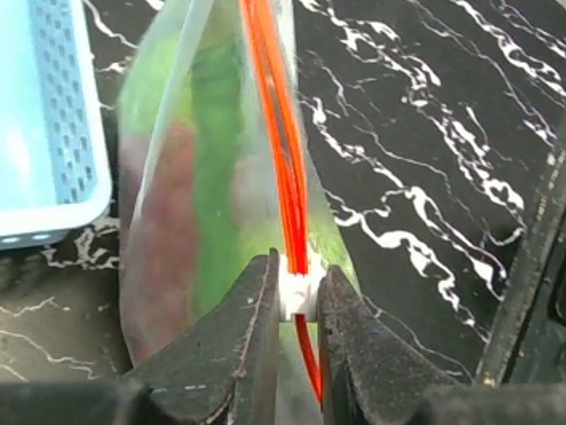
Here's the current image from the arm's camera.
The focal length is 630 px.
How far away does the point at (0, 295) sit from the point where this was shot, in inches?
The camera is 13.0 inches from the point at (0, 295).
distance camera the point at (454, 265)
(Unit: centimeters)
The camera is 47.1 centimeters from the point at (454, 265).
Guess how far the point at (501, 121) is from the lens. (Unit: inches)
It's 21.6 inches away.
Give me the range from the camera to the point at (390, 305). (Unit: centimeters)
I'd estimate 43.4 centimeters.
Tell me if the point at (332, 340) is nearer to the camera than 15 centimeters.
Yes
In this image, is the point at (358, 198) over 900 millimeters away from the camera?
No
